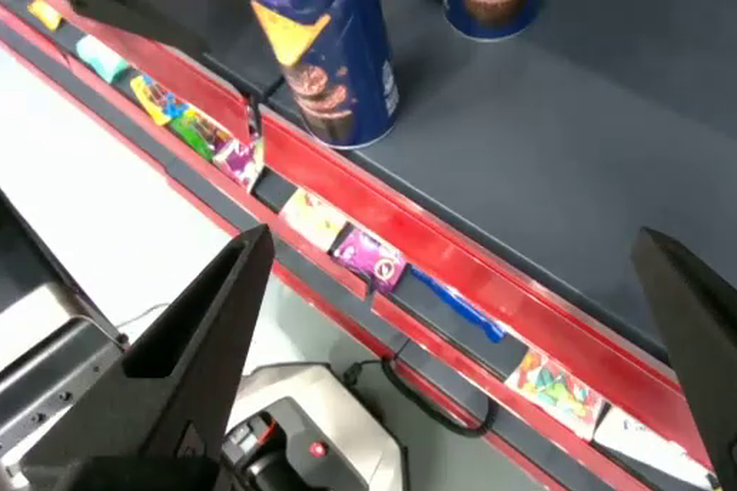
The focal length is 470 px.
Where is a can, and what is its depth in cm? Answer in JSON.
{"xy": [325, 33], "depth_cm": 21.1}
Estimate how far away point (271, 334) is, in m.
1.227
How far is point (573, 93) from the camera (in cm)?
30.3
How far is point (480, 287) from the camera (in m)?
0.278
